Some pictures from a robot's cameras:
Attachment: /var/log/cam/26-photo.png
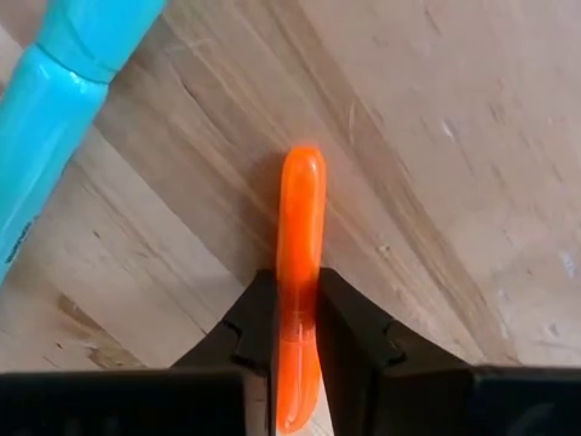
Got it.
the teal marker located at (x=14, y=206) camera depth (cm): 8.1
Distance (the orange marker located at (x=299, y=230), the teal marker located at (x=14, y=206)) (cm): 6.3
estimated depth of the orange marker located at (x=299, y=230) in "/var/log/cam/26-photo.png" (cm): 9.1
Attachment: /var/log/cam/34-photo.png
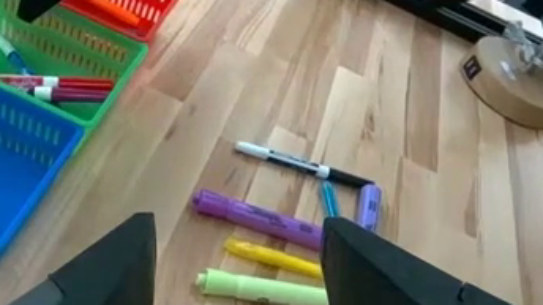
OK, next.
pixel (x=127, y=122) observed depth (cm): 44.1
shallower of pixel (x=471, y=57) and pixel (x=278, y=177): pixel (x=278, y=177)
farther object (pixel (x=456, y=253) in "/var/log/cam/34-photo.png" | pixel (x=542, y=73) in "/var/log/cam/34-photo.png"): pixel (x=542, y=73) in "/var/log/cam/34-photo.png"
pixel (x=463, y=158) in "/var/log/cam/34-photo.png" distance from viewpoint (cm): 59.8
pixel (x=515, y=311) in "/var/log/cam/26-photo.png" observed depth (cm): 11.6
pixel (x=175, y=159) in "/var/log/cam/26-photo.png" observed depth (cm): 9.4
